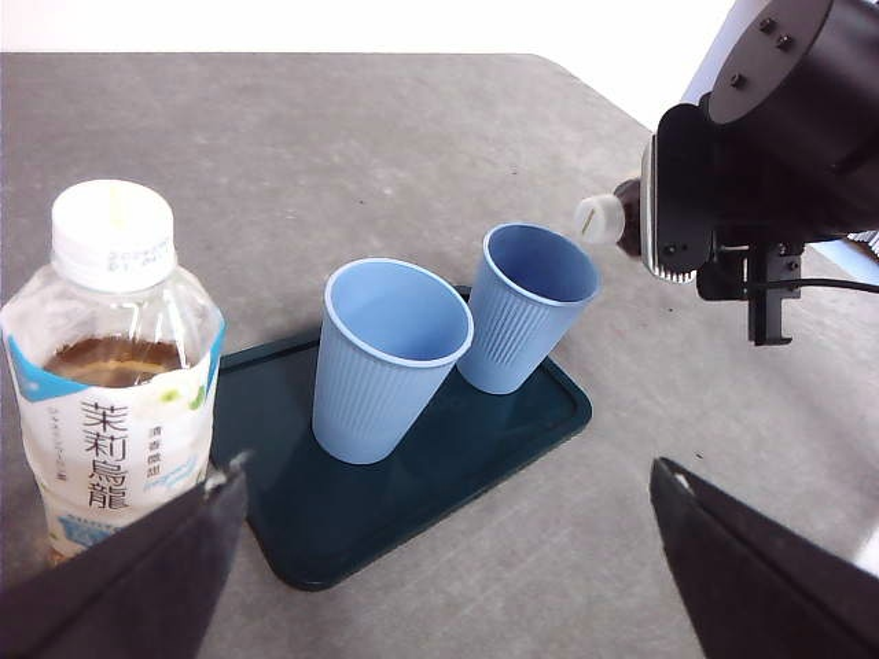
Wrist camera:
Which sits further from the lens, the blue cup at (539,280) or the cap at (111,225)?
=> the blue cup
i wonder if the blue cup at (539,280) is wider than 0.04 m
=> yes
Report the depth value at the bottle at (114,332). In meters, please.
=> about 0.184 m
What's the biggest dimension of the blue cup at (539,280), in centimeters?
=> about 12.3 cm
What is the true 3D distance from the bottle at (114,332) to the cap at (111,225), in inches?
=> about 1.3 in
